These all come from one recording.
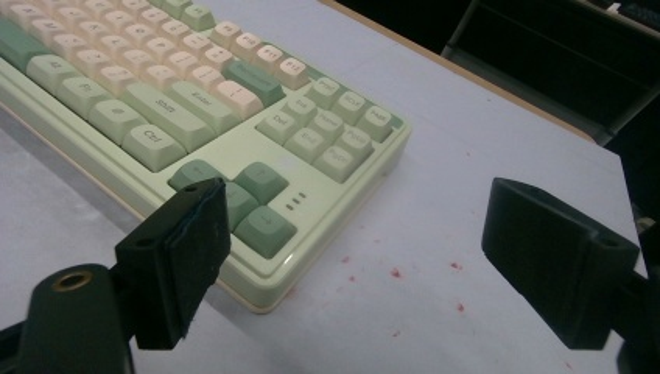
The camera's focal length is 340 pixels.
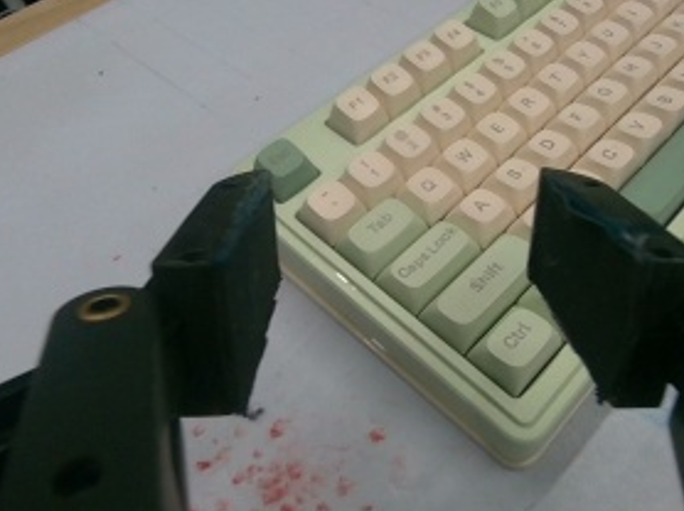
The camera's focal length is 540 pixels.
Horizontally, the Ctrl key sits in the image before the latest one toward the left.
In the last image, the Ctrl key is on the right.
